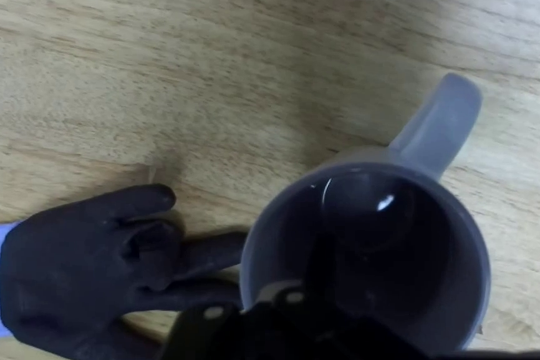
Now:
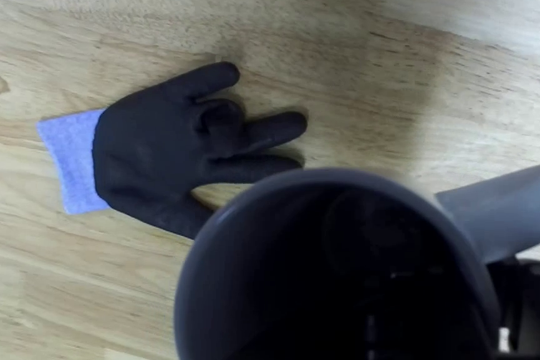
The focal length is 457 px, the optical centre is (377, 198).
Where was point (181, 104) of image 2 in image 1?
[106, 227]
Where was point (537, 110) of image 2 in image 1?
[508, 234]
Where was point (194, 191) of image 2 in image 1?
[123, 316]
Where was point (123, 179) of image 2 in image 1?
[34, 306]
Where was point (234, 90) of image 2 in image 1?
[170, 205]
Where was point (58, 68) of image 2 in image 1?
out of view
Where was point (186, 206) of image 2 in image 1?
[112, 334]
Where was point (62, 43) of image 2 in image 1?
out of view
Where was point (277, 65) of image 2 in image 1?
[222, 180]
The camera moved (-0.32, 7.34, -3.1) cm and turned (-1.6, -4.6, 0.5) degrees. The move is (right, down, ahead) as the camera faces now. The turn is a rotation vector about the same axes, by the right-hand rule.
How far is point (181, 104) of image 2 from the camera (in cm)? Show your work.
Match in image 1: (106, 227)
Lens distortion: small
With the camera's turn undone = (106, 227) rotated by (1.6, 4.6, -0.5) degrees = (154, 215)
Shift in y = 215 - 104 = 111 px
Pixels from centre = 215 - 198 = 17 px
Depth = (focal length · move down - pixels from centre · move ahead) / shift = (457 · 7.34 - 17 · (-3.1)) / 111 = (3354.38 - (-52.7)) / 111 = 3407.08 / 111 = 30.7 cm
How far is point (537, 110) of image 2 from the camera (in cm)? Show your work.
Match in image 1: (508, 234)
Lens distortion: small
With the camera's turn undone = (508, 234) rotated by (1.6, 4.6, -0.5) degrees = (549, 221)
Shift in y = 221 - 110 = 111 px
Pixels from centre = 221 - 198 = 23 px
Depth = (focal length · move down - pixels from centre · move ahead) / shift = (457 · 7.34 - 23 · (-3.1)) / 111 = (3354.38 - (-71.3)) / 111 = 3425.68 / 111 = 30.9 cm
